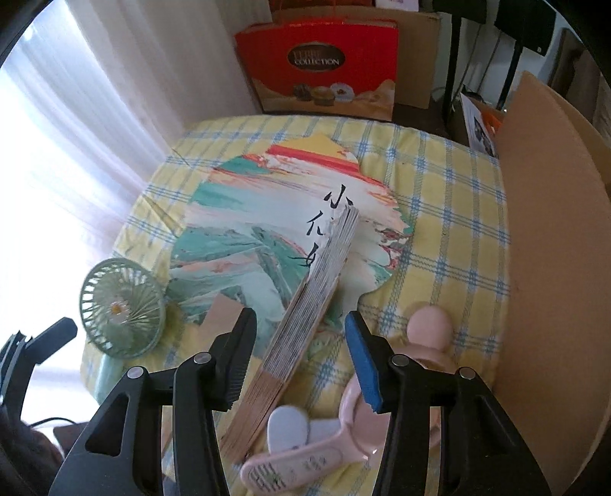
Prompt: Where in the image do you see the painted fan, and how far from the camera (in m)?
Response: x=267, y=229, 0.182 metres

Prompt: Where in the image can you see a folded fan?
Response: x=306, y=324

